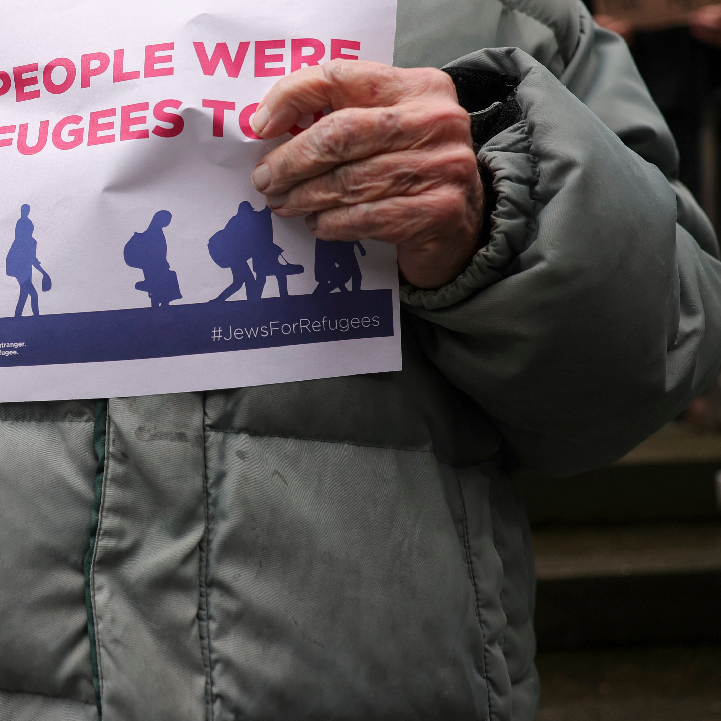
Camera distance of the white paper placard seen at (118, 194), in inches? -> 36.9 inches
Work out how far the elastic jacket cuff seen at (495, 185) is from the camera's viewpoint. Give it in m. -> 0.917 metres
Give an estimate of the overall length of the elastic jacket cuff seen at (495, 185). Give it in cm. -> 11.5 centimetres
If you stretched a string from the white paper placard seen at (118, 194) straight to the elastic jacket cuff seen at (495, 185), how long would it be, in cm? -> 20.1 centimetres
